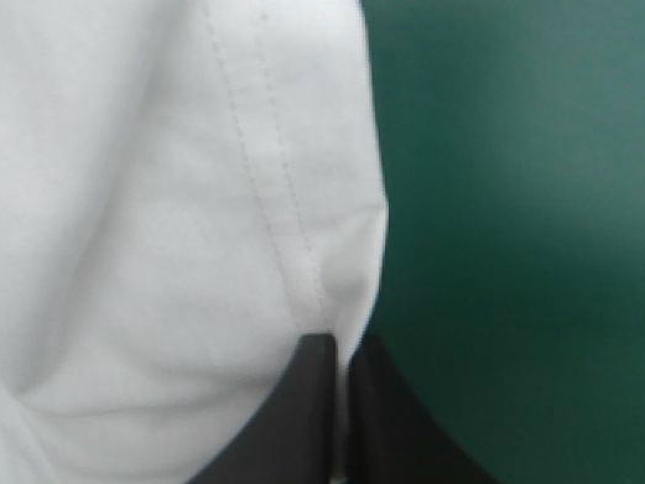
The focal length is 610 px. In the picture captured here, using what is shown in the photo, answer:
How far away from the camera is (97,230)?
123 millimetres

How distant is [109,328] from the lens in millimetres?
129

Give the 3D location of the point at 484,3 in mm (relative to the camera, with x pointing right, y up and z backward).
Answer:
(27, 40, -102)

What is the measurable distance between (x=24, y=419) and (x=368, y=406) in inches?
3.43

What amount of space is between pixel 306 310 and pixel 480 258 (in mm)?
36

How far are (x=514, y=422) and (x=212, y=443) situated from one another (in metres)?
0.06

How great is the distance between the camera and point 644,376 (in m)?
0.12

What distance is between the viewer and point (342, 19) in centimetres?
10.6

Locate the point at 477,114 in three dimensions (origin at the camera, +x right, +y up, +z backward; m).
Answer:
(0.028, 0.023, -0.108)

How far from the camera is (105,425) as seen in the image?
13.7cm

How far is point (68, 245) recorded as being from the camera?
12.2 centimetres

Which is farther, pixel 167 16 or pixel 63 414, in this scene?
pixel 63 414

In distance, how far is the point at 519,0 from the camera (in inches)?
3.98

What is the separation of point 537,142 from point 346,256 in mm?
41

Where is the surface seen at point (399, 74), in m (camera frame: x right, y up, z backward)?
(0.014, 0.030, -0.109)

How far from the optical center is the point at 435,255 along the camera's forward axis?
11.9cm

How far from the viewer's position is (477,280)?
12.0 centimetres

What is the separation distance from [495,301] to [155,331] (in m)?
0.07

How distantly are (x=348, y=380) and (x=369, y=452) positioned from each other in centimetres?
2.6
